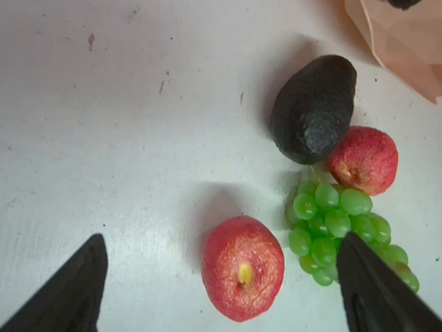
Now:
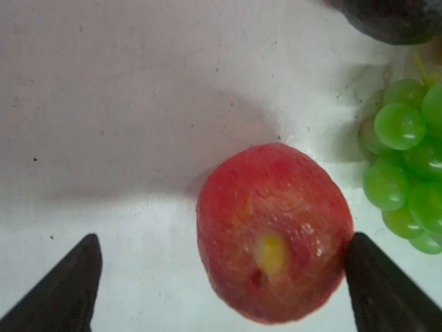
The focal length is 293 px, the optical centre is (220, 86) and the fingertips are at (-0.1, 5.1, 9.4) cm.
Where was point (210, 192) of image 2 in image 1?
[213, 239]
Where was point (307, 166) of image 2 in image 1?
[262, 227]
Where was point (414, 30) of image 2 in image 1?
[307, 159]
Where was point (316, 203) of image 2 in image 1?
[268, 247]
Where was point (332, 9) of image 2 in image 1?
[271, 141]
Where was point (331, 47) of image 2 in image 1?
[270, 161]
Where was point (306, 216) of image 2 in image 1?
[262, 251]
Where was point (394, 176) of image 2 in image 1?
[304, 235]
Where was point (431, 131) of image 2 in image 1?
[319, 209]
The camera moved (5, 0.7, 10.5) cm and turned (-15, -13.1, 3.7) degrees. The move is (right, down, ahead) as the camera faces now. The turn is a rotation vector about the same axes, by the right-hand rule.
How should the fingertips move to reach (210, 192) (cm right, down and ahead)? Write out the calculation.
Same point in image 1: (213, 239)
Lens distortion: small
Corrected for the turn = (213, 239) rotated by (15, 13.1, -3.7) degrees = (286, 152)
Shift in x = 286 - 210 = 76 px
Pixels from centre = 286 - 220 = 66 px
Depth = (focal length * move right - pixels from centre * move ahead) / shift = (293 * 5 - 66 * 10.5) / 76 = (1465 - 693) / 76 = 772 / 76 = 10.2 cm
Right of the camera ~ -0.3 cm
Down from the camera ~ 3.4 cm
From the fingertips = (right, down, depth) - fingertips = (-0.3, 3.4, 10.2) - (-0.1, 5.1, 9.4) = (-0.2, -1.7, 0.8) cm
Between the fingers? maybe
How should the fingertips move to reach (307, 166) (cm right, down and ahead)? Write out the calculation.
Same point in image 1: (262, 227)
Lens distortion: small
Corrected for the turn = (262, 227) rotated by (15, 13.1, -3.7) degrees = (334, 142)
Shift in x = 334 - 307 = 27 px
Pixels from centre = 334 - 220 = 114 px
Depth = (focal length * move right - pixels from centre * move ahead) / shift = (293 * 5 - 114 * 10.5) / 27 = (1465 - 1197) / 27 = 268 / 27 = 9.9 cm
Right of the camera = (x - centre x) * depth / focal length = (307 - 220) * 9.9 / 293 = 2.9 cm
Down from the camera = (y - centre y) * depth / focal length = (166 - 86) * 9.9 / 293 = 2.7 cm
From the fingertips = (right, down, depth) - fingertips = (2.9, 2.7, 9.9) - (-0.1, 5.1, 9.4) = (3.0, -2.4, 0.5) cm
Between the fingers? no
